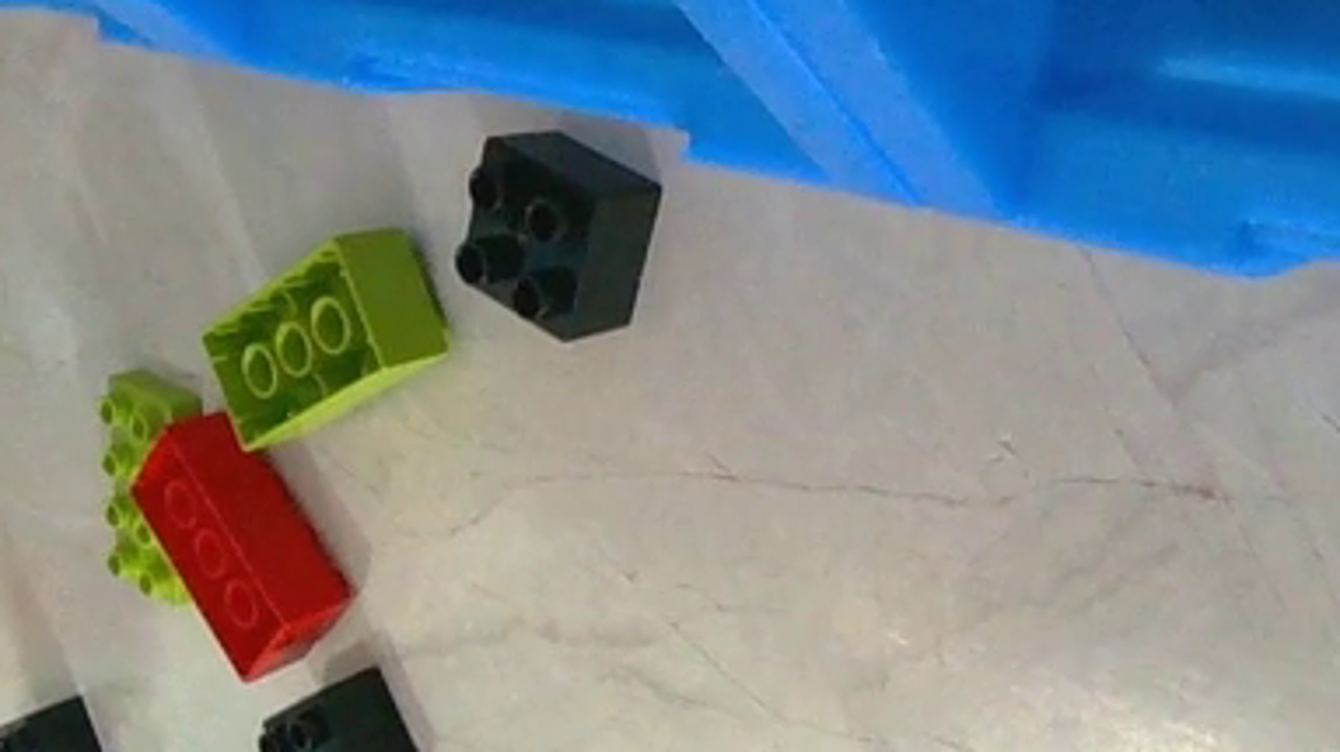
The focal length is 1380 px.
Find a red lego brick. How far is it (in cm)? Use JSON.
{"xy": [271, 589], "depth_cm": 34.8}
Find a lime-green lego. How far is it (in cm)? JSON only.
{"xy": [348, 323], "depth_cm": 30.4}
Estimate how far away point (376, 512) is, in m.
0.347
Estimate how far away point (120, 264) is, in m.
0.394
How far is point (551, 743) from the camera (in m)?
0.326
